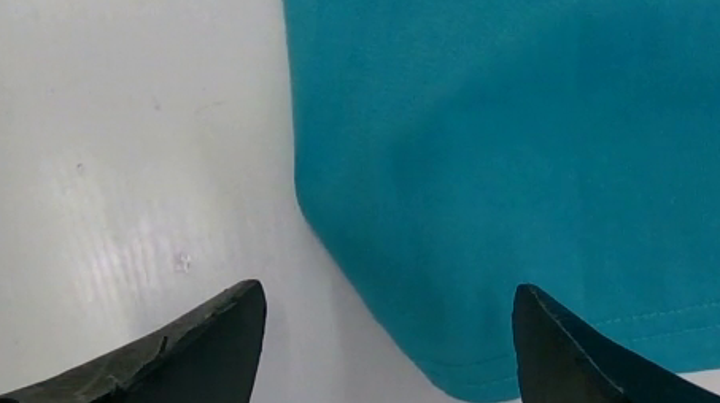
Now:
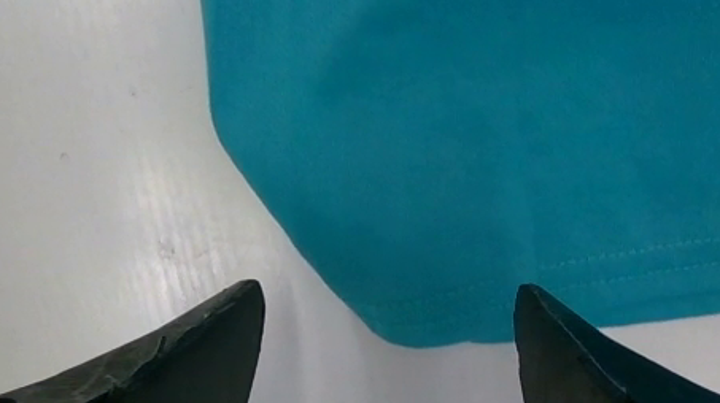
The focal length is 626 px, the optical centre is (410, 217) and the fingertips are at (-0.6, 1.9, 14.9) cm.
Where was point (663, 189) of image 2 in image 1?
[700, 252]
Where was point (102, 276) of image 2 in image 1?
[114, 288]
